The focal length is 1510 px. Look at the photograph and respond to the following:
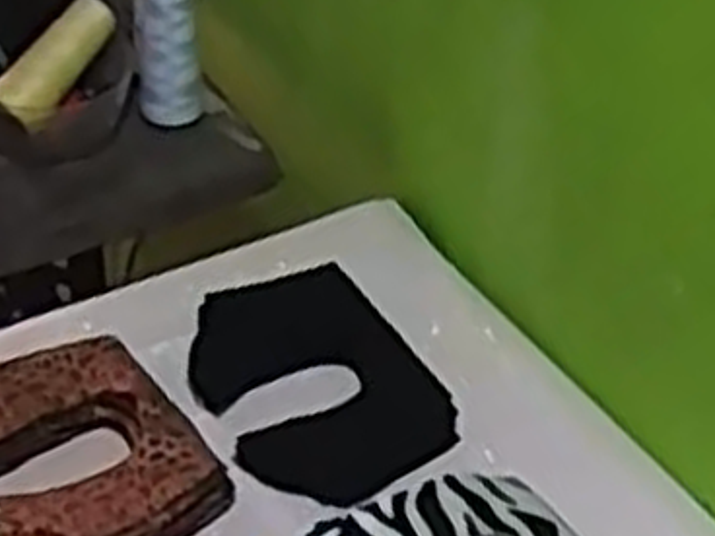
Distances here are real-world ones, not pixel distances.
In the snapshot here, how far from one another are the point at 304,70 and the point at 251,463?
0.335 m

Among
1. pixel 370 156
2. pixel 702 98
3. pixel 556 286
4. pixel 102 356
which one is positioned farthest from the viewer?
pixel 370 156

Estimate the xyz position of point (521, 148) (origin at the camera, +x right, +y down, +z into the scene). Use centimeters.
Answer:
(9.7, -7.1, 91.6)

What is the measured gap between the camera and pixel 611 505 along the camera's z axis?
838mm

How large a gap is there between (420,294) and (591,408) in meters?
0.125

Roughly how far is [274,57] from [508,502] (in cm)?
40.8

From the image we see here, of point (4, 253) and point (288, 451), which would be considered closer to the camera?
point (288, 451)

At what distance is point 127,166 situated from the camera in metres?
1.070

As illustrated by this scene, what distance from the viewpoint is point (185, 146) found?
43.13 inches

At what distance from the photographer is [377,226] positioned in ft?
3.292

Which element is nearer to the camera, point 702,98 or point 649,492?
point 702,98

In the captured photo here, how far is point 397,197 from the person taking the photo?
1.040 m

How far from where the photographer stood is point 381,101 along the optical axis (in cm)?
103.5

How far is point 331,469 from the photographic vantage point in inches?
33.73

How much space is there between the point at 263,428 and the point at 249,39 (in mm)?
349

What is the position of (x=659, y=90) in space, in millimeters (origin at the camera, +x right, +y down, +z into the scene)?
(151, -90, 782)

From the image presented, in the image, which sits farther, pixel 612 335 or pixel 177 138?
pixel 177 138

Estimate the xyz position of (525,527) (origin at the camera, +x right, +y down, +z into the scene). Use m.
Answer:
(0.088, 0.136, 0.809)

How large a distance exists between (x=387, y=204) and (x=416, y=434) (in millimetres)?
214

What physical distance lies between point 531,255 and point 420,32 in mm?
160

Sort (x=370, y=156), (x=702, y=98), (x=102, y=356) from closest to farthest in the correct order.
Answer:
1. (x=702, y=98)
2. (x=102, y=356)
3. (x=370, y=156)

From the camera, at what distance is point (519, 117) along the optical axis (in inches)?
35.80

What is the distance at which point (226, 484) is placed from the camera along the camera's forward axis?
0.816m
